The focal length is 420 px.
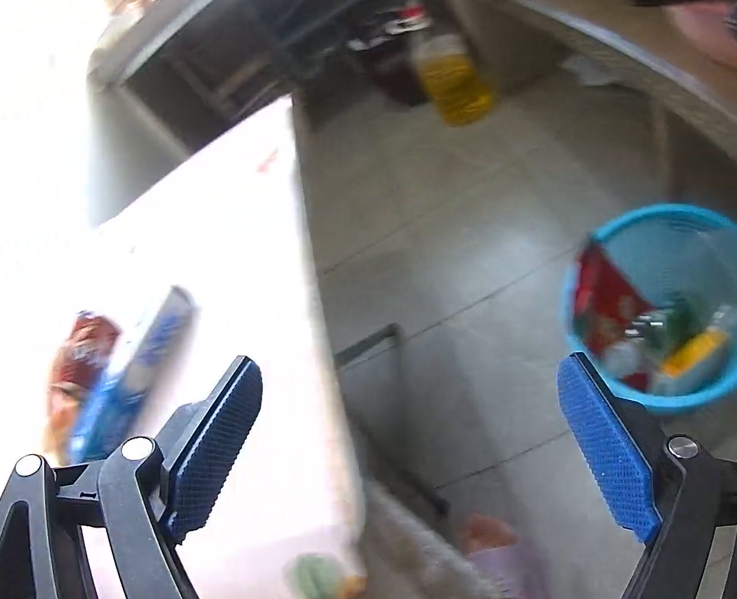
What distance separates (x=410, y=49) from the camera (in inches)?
36.45

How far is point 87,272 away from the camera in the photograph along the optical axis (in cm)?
63.6

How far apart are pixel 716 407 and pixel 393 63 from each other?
1.11 metres

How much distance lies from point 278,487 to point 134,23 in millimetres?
1259

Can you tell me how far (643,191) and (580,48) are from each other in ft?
1.03

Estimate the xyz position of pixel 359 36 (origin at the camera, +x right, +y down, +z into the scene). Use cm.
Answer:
(-4.5, -78.4, 109.7)

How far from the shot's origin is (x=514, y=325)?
675 mm

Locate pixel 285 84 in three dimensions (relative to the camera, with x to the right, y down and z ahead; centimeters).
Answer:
(-34.0, -81.4, 145.9)

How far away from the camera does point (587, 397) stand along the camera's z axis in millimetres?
88

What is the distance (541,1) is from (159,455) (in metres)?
0.74

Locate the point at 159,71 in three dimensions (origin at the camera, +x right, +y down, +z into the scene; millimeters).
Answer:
(-784, -789, 1233)

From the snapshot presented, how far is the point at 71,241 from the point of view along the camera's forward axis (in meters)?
0.75

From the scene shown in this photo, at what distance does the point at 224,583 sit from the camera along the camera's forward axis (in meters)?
0.18

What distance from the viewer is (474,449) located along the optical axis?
60.6 cm

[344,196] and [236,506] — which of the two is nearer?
[236,506]

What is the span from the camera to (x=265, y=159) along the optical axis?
16.49 inches

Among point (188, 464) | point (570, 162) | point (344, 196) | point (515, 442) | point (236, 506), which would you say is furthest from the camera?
point (344, 196)

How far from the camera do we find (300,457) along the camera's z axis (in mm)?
198

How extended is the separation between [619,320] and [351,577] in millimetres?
404

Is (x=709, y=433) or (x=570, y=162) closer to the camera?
(x=709, y=433)

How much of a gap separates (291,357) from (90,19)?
1.53 metres

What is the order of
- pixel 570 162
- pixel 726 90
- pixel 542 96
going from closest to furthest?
1. pixel 726 90
2. pixel 570 162
3. pixel 542 96
